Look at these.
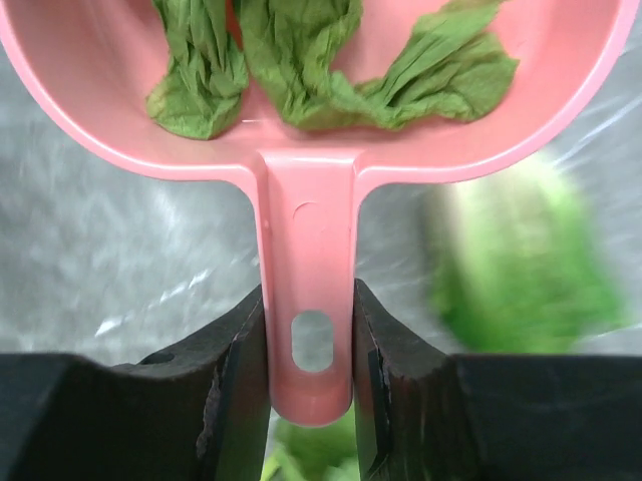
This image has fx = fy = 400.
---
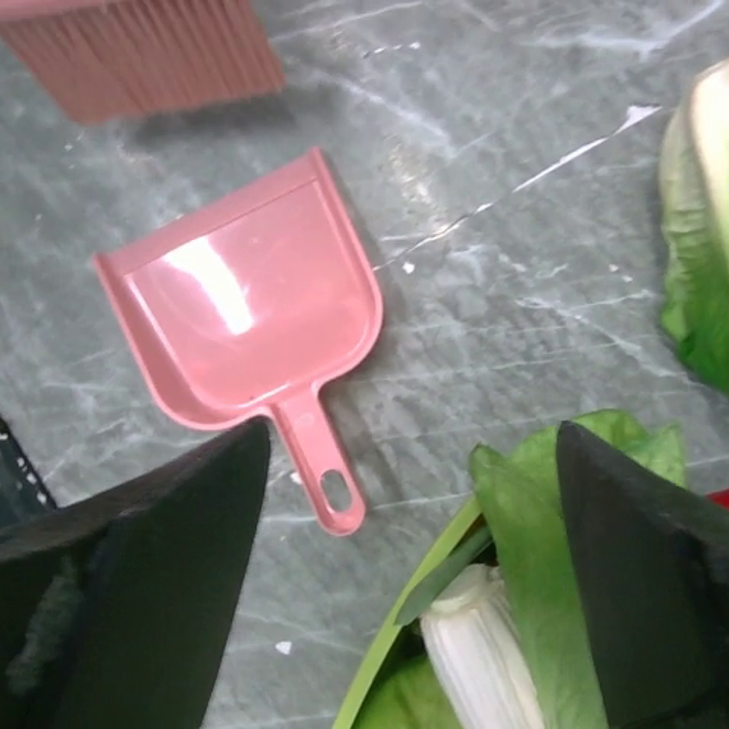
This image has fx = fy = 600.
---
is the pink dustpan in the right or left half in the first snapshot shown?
left
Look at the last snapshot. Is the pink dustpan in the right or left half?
left
